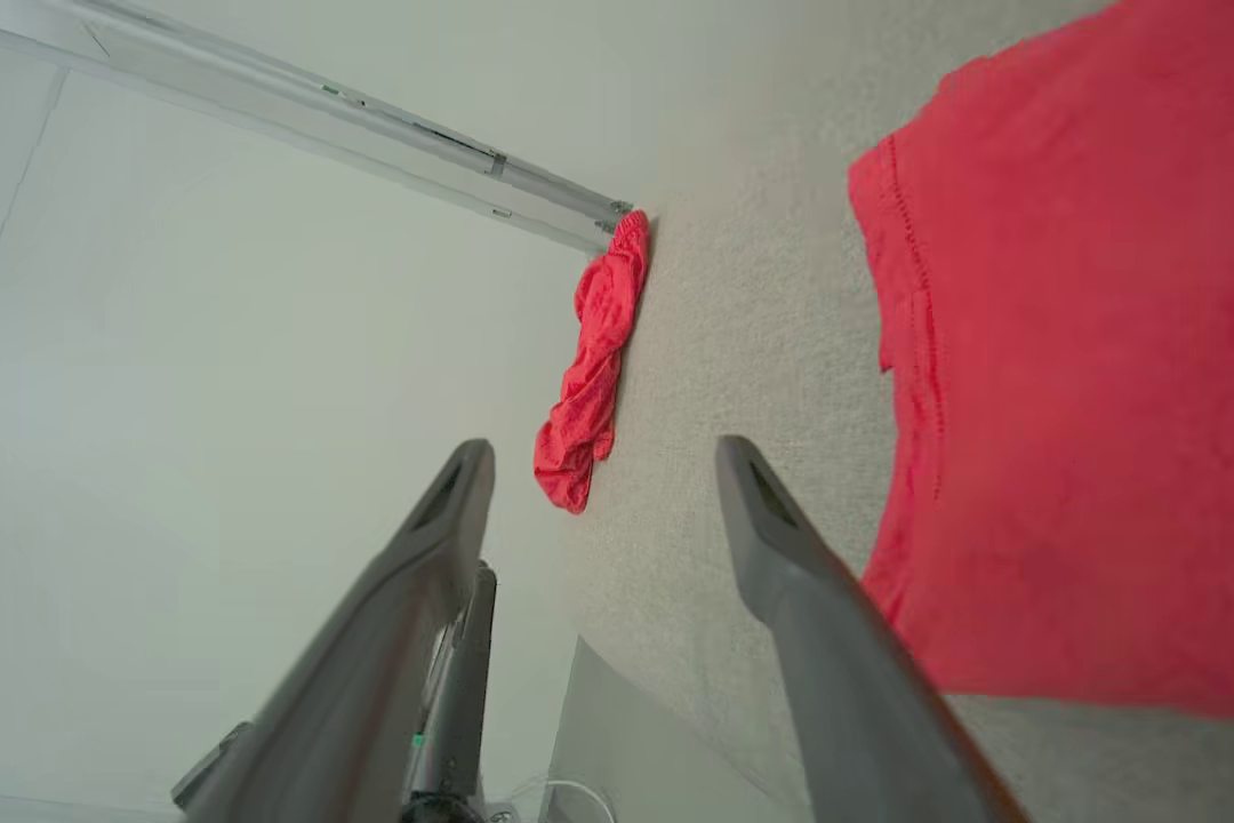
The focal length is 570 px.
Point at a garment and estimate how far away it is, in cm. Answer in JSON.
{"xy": [571, 444], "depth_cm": 48.3}
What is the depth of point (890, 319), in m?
0.181
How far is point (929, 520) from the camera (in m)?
0.144
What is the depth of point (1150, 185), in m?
0.117
